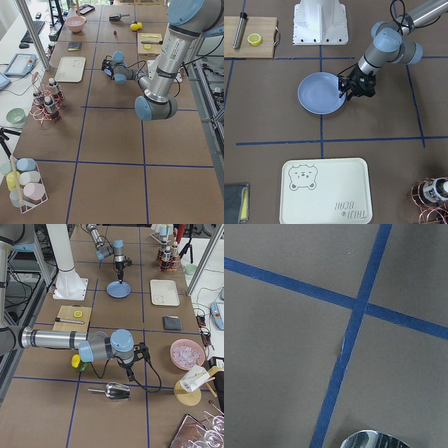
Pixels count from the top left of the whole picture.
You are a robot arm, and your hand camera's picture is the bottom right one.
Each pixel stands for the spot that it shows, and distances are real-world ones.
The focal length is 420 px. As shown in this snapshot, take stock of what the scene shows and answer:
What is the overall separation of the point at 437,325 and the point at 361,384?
0.266 feet

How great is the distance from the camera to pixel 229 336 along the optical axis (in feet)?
1.131

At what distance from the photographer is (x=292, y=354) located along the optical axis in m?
0.349

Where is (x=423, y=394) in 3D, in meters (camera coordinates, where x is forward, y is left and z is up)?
(0.357, -0.070, -0.047)

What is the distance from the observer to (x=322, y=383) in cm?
34.9

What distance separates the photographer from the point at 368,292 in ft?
1.181

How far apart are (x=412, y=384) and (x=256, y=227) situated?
189 mm

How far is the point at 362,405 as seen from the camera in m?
0.351

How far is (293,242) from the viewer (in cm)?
35.7

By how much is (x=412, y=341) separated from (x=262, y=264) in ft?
0.468

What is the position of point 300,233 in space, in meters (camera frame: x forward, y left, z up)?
(0.359, 0.030, 0.090)

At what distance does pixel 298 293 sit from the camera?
35.4cm

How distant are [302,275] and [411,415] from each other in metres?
0.146

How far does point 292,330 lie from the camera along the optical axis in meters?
0.351

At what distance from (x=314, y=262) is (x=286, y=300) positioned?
42 mm

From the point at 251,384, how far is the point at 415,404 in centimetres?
13.5

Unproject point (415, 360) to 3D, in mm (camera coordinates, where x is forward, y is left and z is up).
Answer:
(359, -65, -20)

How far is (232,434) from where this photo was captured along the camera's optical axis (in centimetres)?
33.8

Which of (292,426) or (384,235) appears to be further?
(384,235)
